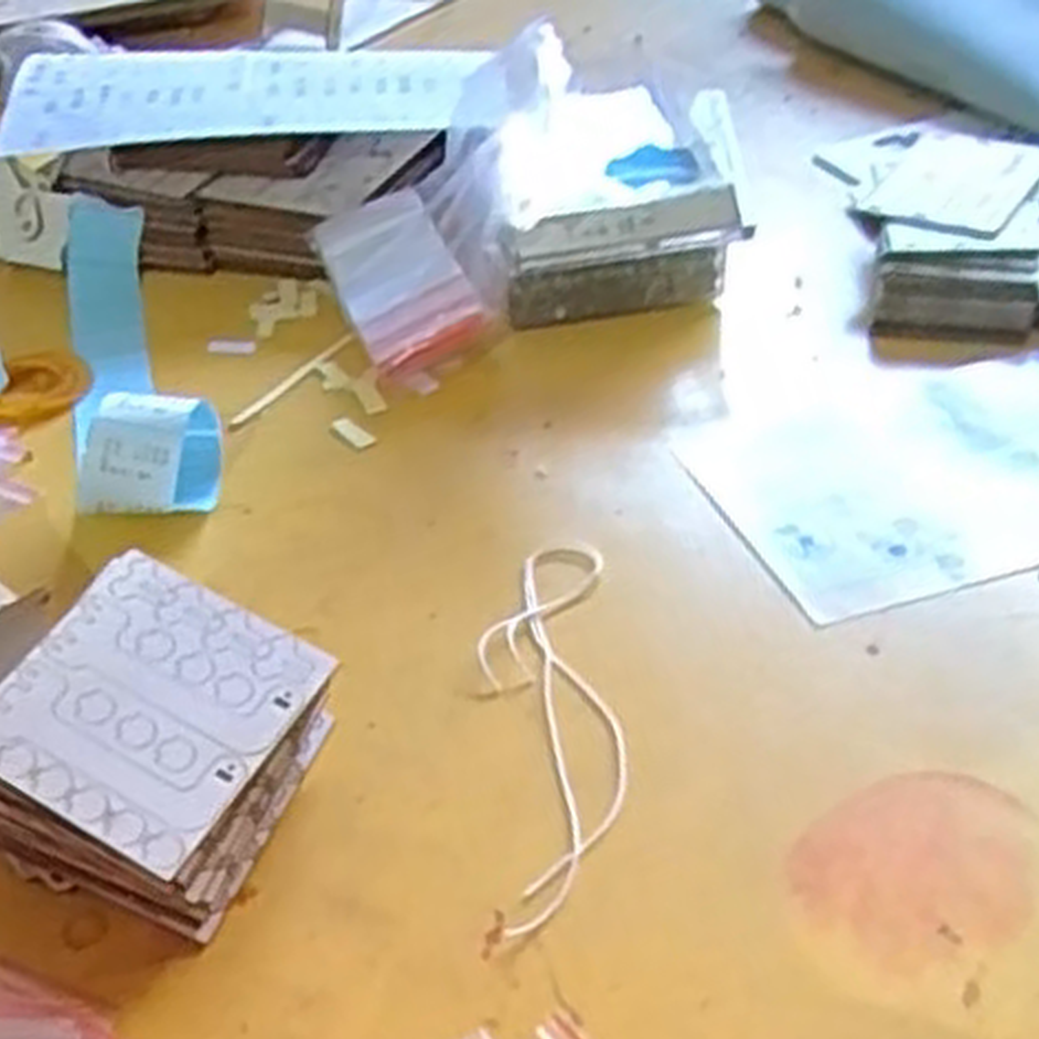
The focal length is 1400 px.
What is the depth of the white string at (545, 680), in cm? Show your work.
Endpoints: (540, 549), (555, 917)
Physical span ≈ 13.7 cm
Span in the image = √((555 − 540)² + (917 − 549)²) = 368 px
Depth = focal length × physical span ÷ span in the image = 1400 × 13.7 ÷ 368 = 52.1 cm
